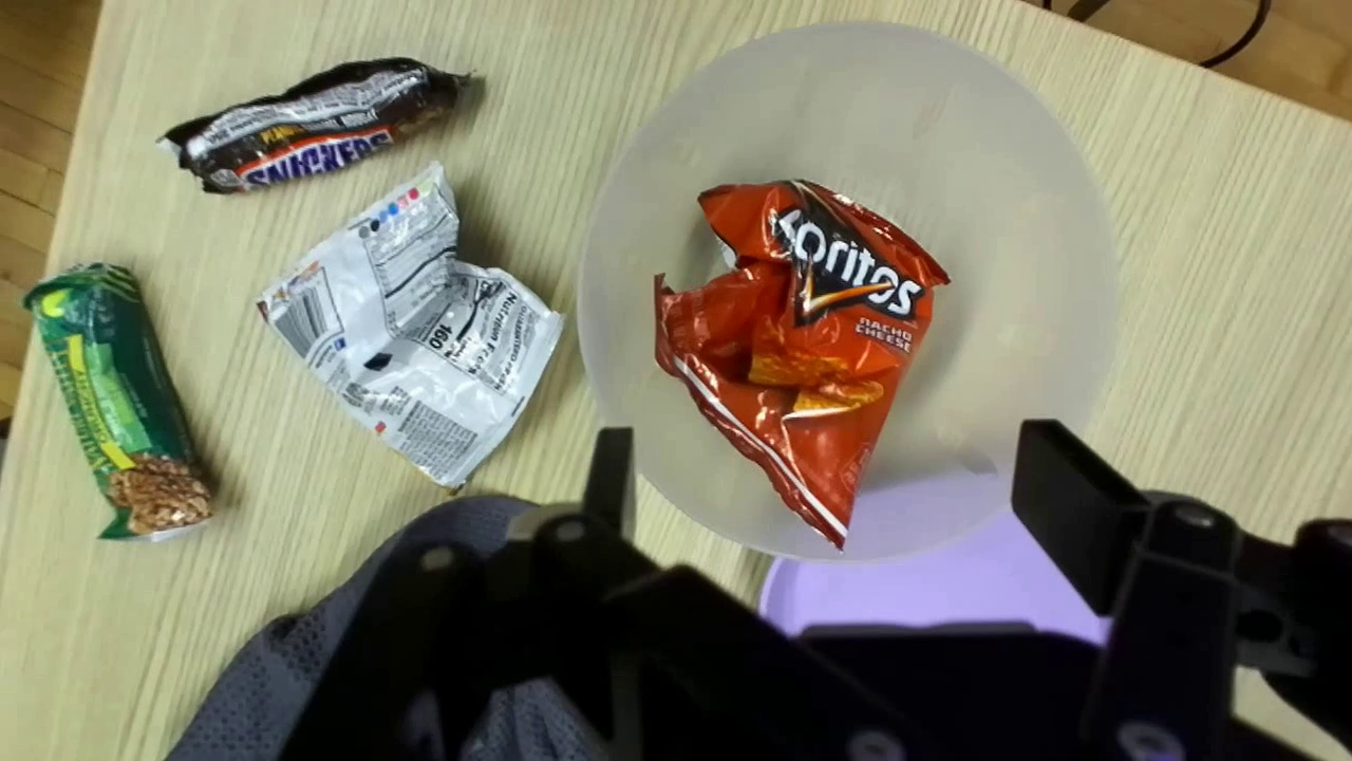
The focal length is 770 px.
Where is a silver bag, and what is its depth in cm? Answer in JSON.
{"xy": [424, 327], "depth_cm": 34.9}
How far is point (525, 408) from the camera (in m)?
0.388
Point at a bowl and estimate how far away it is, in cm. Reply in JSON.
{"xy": [1013, 212], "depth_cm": 33.5}
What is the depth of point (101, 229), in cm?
38.5
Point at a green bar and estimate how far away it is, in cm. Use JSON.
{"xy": [117, 390], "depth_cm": 36.8}
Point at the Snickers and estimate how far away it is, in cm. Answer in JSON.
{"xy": [318, 127], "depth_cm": 34.7}
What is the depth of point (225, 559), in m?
0.408
